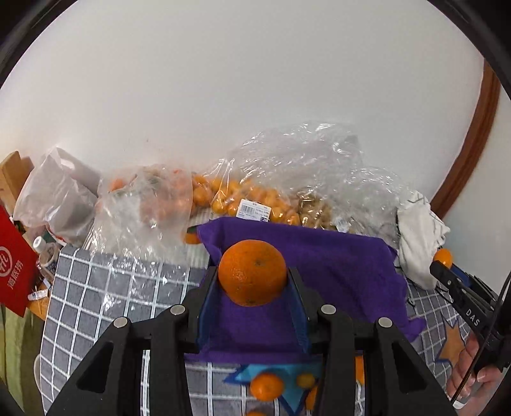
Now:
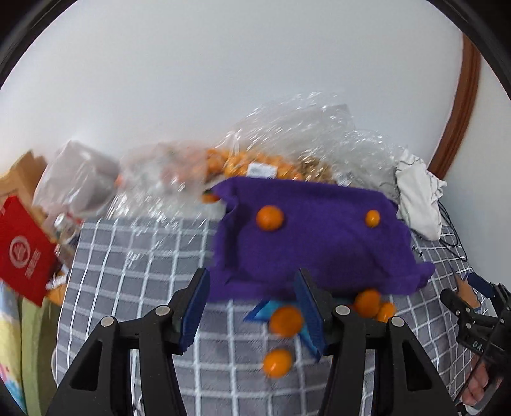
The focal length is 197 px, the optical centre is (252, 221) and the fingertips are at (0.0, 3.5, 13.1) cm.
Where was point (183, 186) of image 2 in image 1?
[165, 223]
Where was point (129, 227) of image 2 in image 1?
[106, 264]
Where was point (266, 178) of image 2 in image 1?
[258, 219]
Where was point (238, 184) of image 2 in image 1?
[226, 228]
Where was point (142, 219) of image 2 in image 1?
[120, 258]
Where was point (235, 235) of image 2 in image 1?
[218, 290]
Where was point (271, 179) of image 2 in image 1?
[264, 221]
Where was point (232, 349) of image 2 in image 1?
[210, 408]
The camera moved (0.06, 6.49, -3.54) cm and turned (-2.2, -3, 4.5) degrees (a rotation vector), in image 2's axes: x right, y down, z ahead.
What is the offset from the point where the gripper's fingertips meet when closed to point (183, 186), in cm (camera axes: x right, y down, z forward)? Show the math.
Match in image 1: (165, 223)
Lens distortion: too large to triangulate
Depth ≈ 32.2 cm
Right of the camera ≈ -11.8 cm
Down from the camera ≈ -6.1 cm
From the fingertips = (right, down, depth) - fingertips = (-11.8, -6.1, 32.2) - (0.0, 3.5, 13.1) = (-11.8, -9.6, 19.1) cm
Is that point where the fingertips would close? no
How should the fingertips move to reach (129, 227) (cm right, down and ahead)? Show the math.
Match in image 1: (106, 264)
Lens distortion: too large to triangulate
Depth ≈ 28.9 cm
Right of the camera ≈ -20.8 cm
Down from the camera ≈ 0.9 cm
From the fingertips = (right, down, depth) - fingertips = (-20.8, 0.9, 28.9) - (0.0, 3.5, 13.1) = (-20.8, -2.6, 15.8) cm
Is that point where the fingertips would close? no
